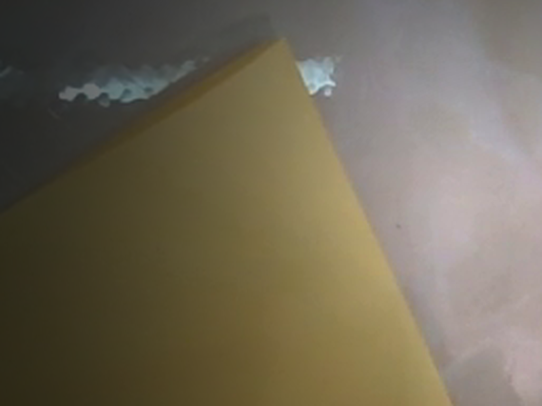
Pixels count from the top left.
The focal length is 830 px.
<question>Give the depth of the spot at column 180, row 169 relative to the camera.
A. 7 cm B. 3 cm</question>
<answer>A</answer>
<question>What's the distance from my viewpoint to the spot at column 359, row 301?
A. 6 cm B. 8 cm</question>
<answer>B</answer>
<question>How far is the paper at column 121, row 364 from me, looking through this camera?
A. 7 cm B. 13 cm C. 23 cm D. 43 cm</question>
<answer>A</answer>
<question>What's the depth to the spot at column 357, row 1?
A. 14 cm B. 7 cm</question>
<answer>B</answer>
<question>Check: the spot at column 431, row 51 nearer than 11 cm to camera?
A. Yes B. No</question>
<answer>A</answer>
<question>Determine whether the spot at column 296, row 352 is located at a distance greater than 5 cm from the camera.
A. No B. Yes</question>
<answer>B</answer>
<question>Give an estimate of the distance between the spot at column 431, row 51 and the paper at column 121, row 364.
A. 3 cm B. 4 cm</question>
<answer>B</answer>
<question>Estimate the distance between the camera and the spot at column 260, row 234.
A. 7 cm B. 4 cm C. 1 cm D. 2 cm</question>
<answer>A</answer>
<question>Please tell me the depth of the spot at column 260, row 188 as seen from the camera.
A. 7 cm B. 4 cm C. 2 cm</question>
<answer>A</answer>
